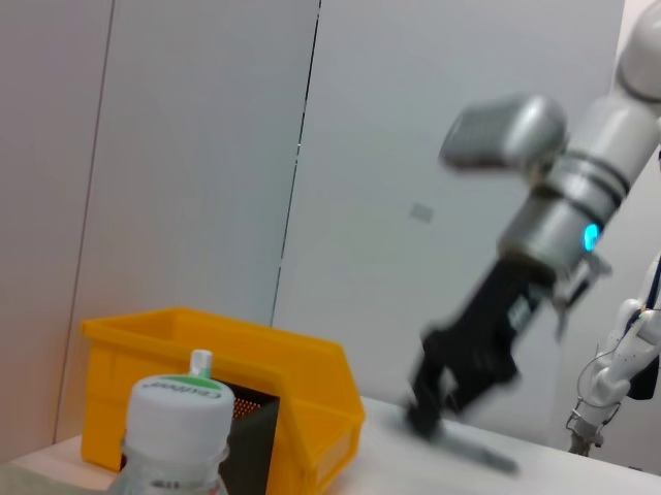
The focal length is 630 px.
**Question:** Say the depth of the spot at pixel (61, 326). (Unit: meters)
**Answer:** Approximately 0.556 meters

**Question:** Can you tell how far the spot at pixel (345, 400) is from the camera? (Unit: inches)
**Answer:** Approximately 23.4 inches

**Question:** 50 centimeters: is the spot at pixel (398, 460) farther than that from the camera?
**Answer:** Yes

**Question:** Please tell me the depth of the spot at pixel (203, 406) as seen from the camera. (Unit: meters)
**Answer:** Approximately 0.181 meters

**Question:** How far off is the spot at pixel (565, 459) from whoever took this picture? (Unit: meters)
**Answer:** Approximately 0.765 meters

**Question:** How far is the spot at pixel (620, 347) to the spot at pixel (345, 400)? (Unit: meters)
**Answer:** Approximately 1.781 meters

